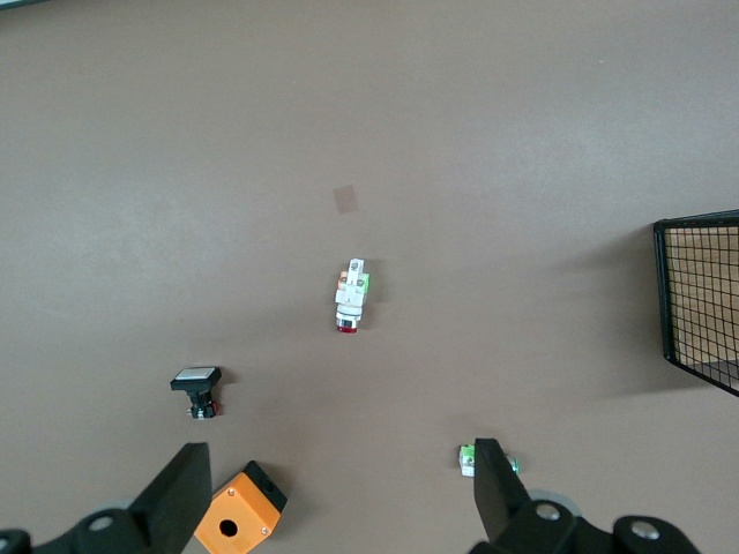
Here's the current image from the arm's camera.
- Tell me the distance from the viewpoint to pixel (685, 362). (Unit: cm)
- 48.1 cm.
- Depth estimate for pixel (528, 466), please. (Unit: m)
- 0.532 m.
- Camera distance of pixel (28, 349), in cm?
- 58.1 cm.
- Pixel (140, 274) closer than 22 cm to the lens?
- No.
